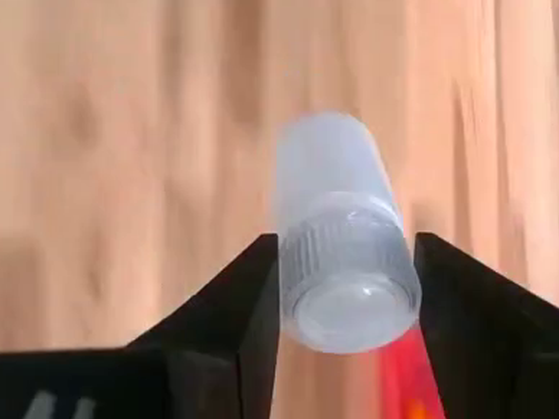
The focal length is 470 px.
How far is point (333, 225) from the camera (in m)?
0.103
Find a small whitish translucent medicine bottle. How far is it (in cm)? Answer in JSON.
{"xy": [349, 280], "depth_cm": 9.2}
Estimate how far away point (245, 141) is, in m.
0.418
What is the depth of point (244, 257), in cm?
9.3
